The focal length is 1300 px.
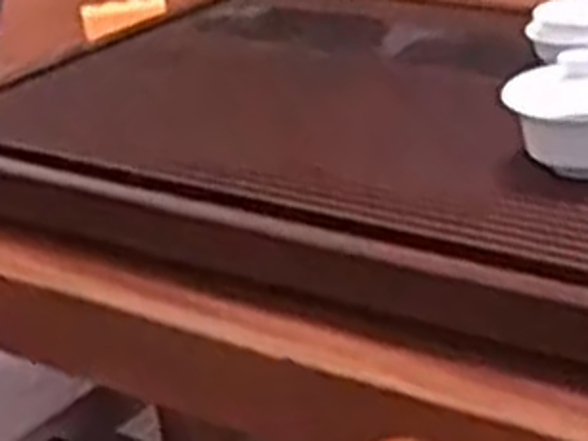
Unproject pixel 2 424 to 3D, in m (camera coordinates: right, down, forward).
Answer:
(-0.369, 0.264, 1.802)

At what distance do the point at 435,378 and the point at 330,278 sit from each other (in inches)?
3.71

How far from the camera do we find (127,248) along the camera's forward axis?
0.82m

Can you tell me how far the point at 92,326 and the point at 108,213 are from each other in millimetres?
71

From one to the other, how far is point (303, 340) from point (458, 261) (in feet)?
0.32

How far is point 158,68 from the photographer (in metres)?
1.04

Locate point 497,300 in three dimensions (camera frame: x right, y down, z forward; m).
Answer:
(0.101, 0.040, 0.648)

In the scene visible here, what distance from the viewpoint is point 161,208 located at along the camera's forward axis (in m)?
0.79

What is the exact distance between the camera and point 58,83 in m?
1.07

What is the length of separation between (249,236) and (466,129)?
0.24 metres

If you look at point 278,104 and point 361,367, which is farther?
point 278,104

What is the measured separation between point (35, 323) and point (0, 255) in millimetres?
56

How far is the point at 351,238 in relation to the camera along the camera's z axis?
0.70 m

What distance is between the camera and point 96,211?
824 mm

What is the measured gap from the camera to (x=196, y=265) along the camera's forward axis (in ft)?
2.58

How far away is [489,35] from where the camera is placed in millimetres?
930

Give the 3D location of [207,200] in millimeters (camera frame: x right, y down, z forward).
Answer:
(-48, -12, 777)

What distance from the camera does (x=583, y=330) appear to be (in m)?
0.62

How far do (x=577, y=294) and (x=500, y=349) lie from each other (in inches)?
2.51
